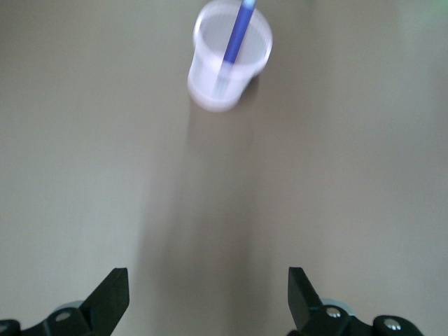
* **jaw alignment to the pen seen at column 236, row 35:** 1 inch right, 7 inches up.
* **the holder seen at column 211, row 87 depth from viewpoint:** 13 inches.
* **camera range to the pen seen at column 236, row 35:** 11 inches.
